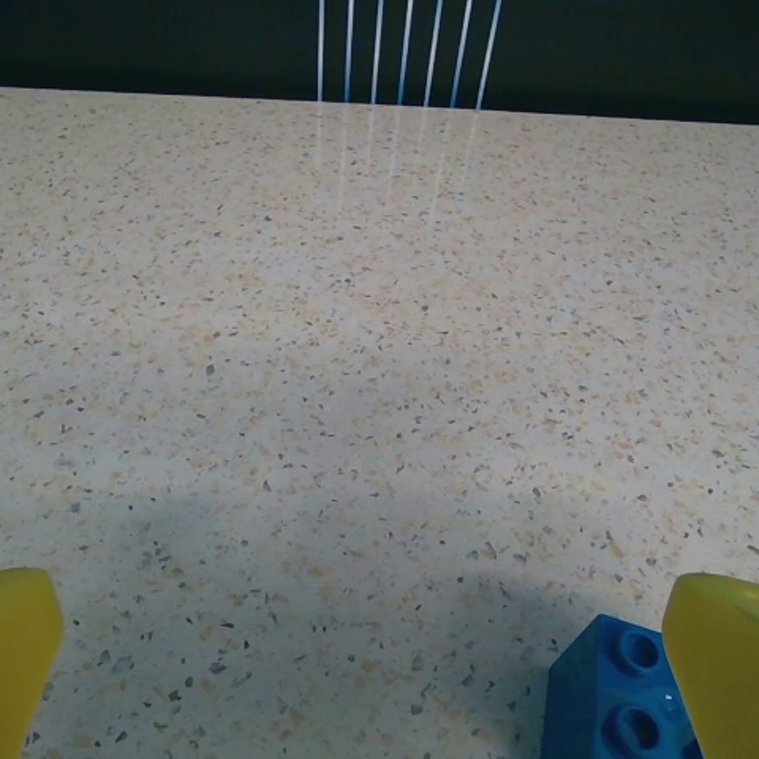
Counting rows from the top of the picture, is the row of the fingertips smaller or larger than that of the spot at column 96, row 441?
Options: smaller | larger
larger
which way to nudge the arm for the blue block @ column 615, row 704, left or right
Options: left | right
right
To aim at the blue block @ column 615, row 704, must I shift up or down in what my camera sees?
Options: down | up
down
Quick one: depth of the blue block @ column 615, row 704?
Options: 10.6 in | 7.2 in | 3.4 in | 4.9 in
4.9 in
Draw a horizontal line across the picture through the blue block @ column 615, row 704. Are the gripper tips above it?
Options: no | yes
yes
